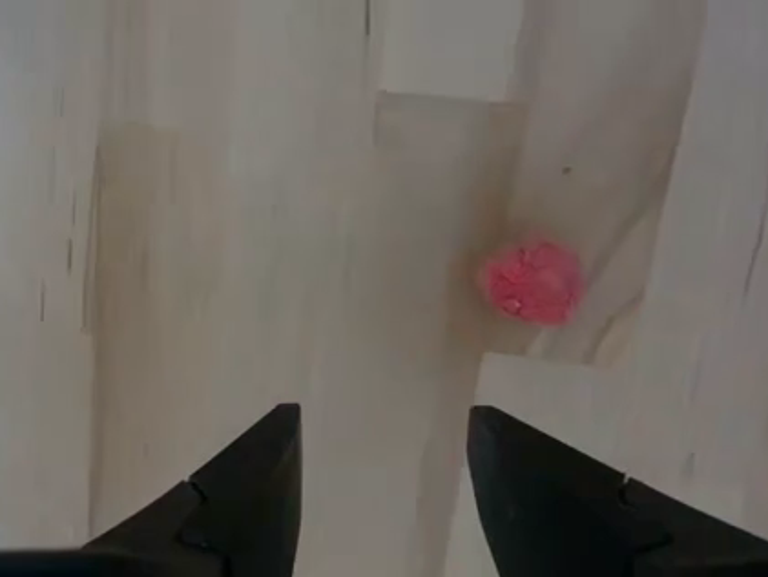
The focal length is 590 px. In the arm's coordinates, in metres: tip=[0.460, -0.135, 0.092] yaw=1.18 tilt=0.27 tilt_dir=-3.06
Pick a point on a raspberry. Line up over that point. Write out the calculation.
Raspberry: pixel (531, 283)
Spot straight below the gripper: (398, 360)
Offset right in the picture ≈ 0.041 m
Offset up in the picture ≈ 0.027 m
Picture right, in the arm's axes = (cos(yaw), sin(yaw)) = (cos(1.18), sin(1.18)) = (0.381, 0.925)
Picture up, in the arm's axes = (-sin(yaw), cos(yaw)) = (-0.925, 0.381)
Move = offset right × picture right + offset up × picture up = 0.041 × (0.381, 0.925) + 0.027 × (-0.925, 0.381) = (-0.009, 0.048) m
Target = tip + move = (0.460, -0.135) + (-0.009, 0.048) = (0.451, -0.087) m
Length of the move = √((-0.009)² + 0.048²) = 0.049 m
Lined up before moving (within 0.02 m)? 0.049 ≥ 0.02, so no
